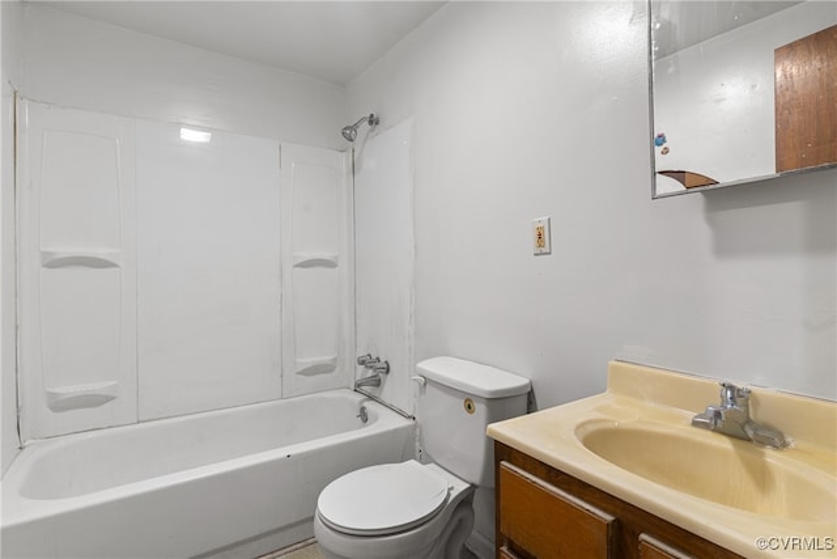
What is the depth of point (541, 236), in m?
1.45
